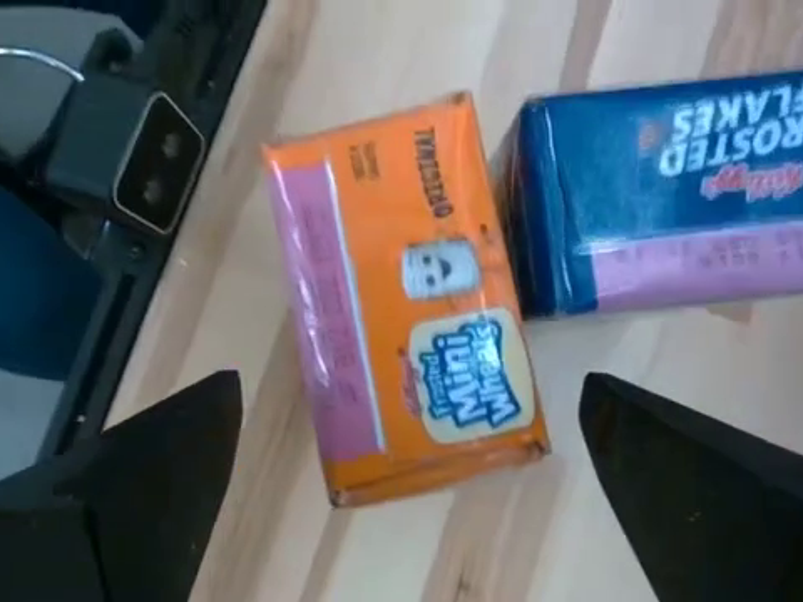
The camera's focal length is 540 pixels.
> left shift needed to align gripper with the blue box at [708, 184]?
Nope
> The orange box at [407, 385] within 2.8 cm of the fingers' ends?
Yep
